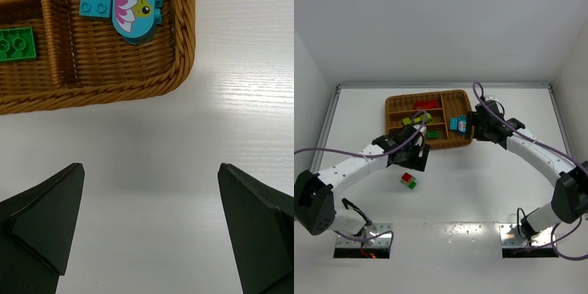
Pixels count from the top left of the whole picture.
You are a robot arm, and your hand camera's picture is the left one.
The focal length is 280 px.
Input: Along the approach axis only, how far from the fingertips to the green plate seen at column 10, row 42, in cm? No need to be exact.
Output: 18 cm forward.
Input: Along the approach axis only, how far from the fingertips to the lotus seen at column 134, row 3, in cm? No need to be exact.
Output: 17 cm forward.
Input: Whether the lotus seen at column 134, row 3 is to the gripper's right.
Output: Nope.
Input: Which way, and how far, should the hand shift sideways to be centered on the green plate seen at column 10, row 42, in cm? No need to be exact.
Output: From here, 15 cm to the left.
